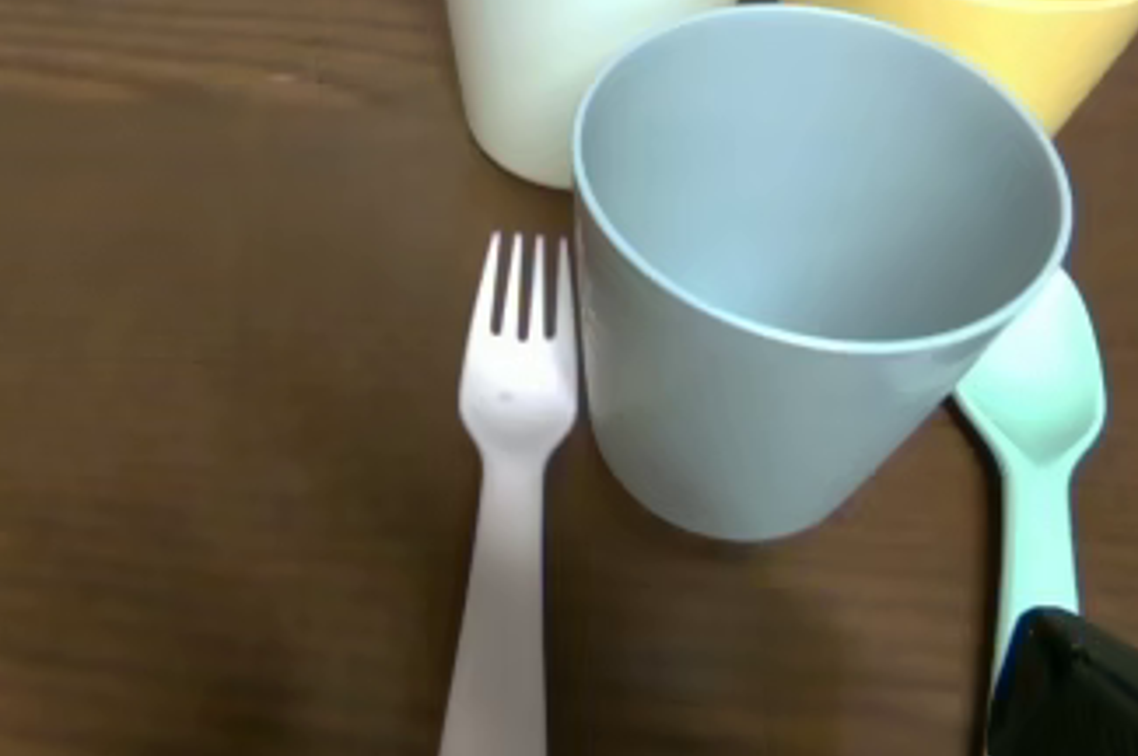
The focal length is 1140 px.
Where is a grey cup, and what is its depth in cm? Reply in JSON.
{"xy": [821, 180], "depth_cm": 21.9}
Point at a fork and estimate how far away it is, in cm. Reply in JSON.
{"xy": [484, 743], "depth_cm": 20.2}
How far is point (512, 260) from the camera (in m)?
0.27
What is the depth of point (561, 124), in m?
0.27
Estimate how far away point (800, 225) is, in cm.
22.9
